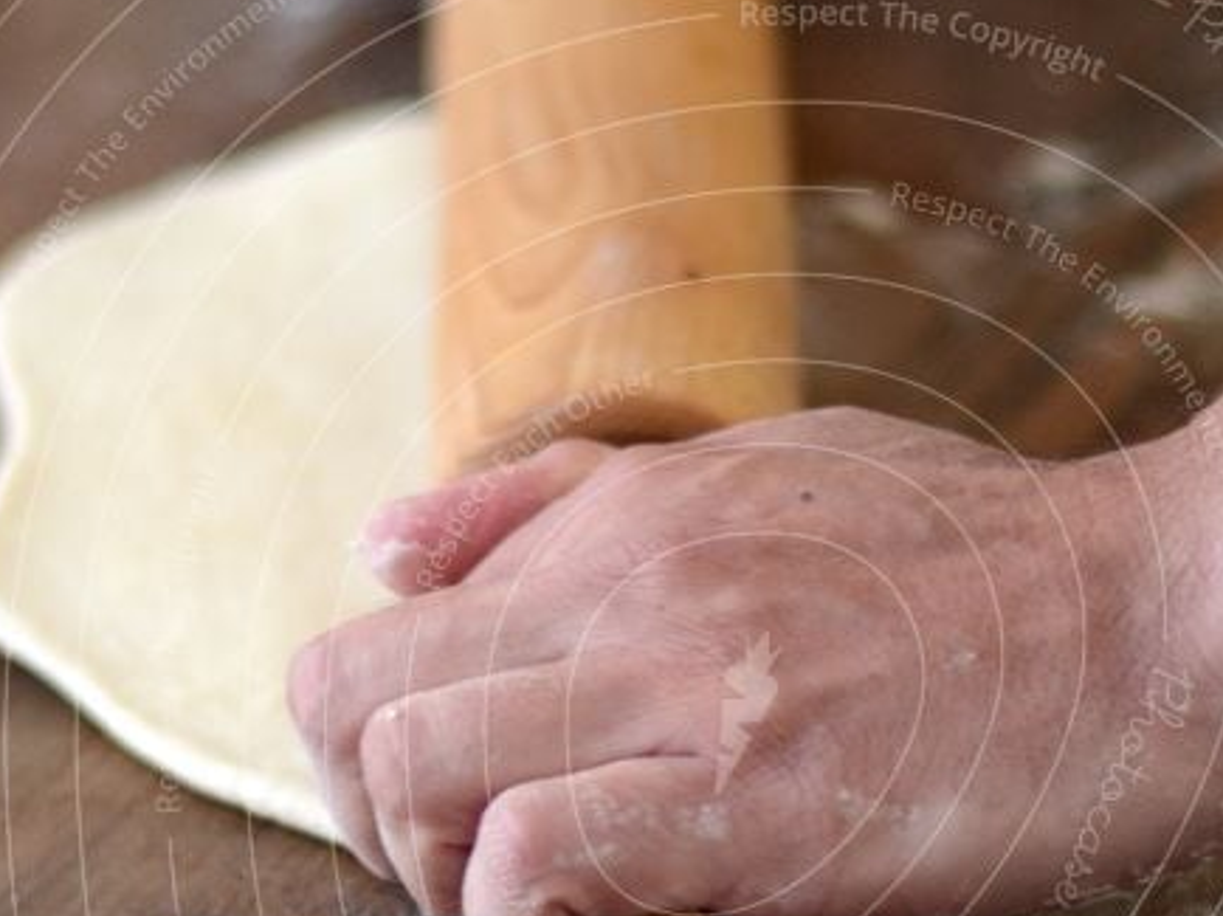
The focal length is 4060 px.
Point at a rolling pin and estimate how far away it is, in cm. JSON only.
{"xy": [607, 164], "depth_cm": 73.0}
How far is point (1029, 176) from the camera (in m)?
0.82
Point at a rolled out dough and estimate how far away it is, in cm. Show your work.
Pixel: (204, 441)
Edge pixels: (114, 739), (305, 131)
Apparent size = sqrt((305 - 114)**2 + (739 - 131)**2) = 637 px
Physical size ~ 11.7 cm
Distance = focal length * physical size / apparent size = 4060 * 11.7 / 637 = 74.6 cm
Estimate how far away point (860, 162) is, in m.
0.82
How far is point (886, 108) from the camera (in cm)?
84.1
